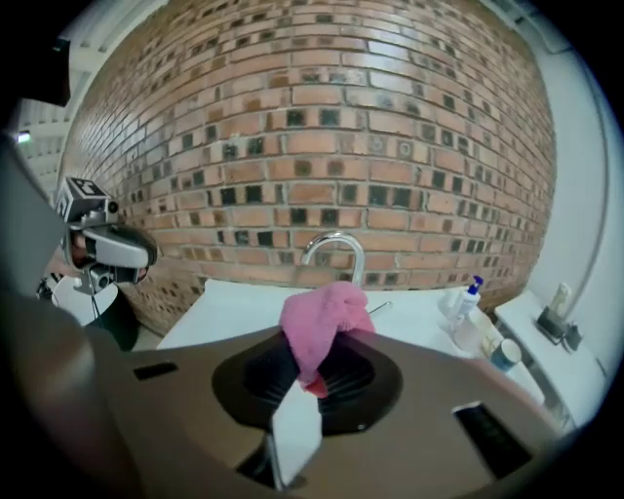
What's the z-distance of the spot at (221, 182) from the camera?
Approx. 34.7 cm
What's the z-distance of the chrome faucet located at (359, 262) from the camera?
Approx. 32.6 cm
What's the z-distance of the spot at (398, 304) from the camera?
Approx. 41.6 cm
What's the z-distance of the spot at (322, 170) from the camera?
Approx. 32.2 cm
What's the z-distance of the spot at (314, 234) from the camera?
Approx. 38.8 cm
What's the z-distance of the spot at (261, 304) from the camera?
Approx. 43.6 cm
